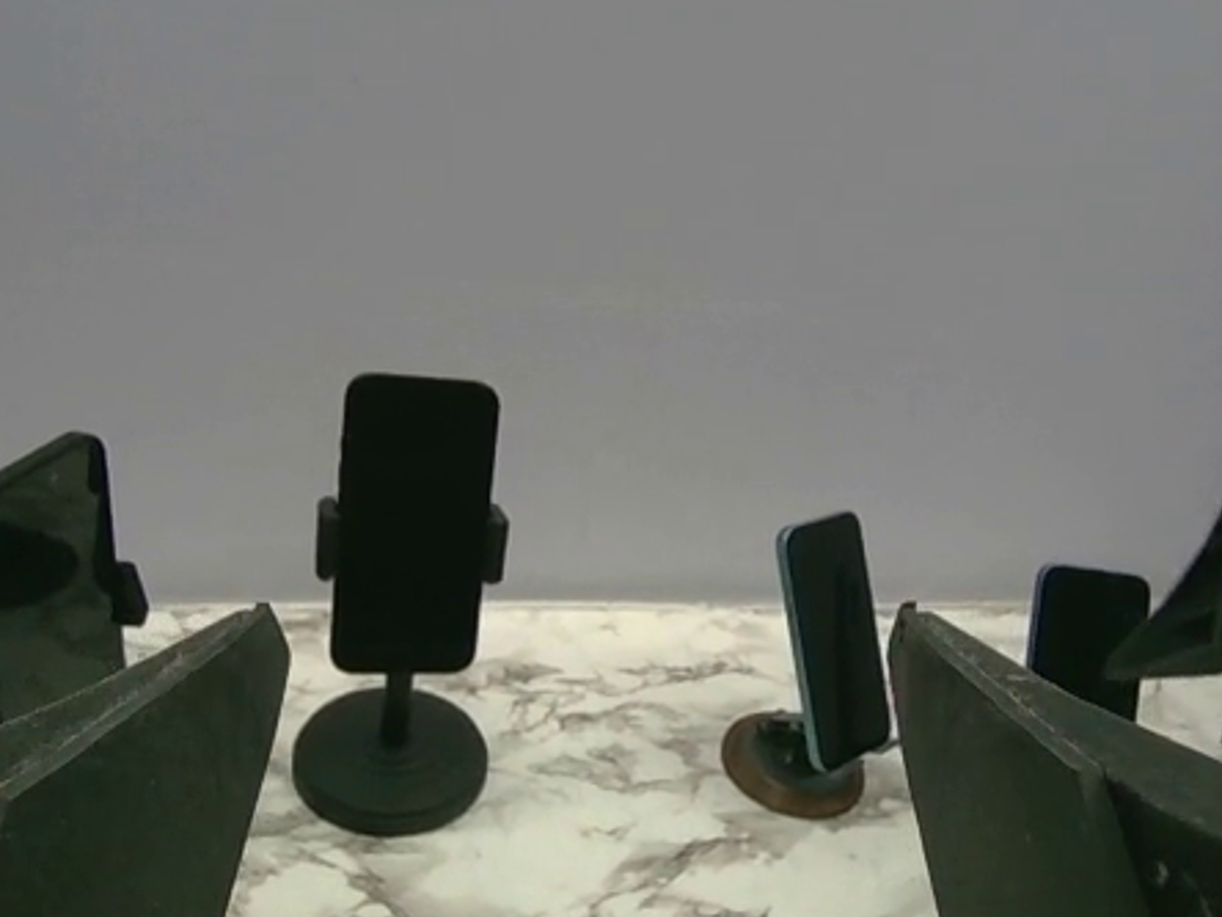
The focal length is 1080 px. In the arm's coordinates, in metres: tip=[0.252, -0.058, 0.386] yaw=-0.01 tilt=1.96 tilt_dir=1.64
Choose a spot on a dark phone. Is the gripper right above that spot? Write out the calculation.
Dark phone: at (26, 541)
Going straight down, the gripper lands: below the image
Gap right in the image ≈ -0.172 m
Gap up in the image ≈ 0.179 m
Image right, in the arm's axes = (cos(yaw), sin(yaw)) = (cos(-0.01), sin(-0.01)) = (1.000, -0.010)
Image up, in the arm's axes = (-sin(yaw), cos(yaw)) = (0.010, 1.000)
Move = gap right × image right + gap up × image up = -0.172 × (1.000, -0.010) + 0.179 × (0.010, 1.000) = (-0.170, 0.181) m
New position = tip + move = (0.252, -0.058) + (-0.170, 0.181) = (0.082, 0.123) m
Distance to move = √((-0.170)² + 0.181²) = 0.248 m
Lined up (within 0.02 m)? 0.248 ≥ 0.02, so no
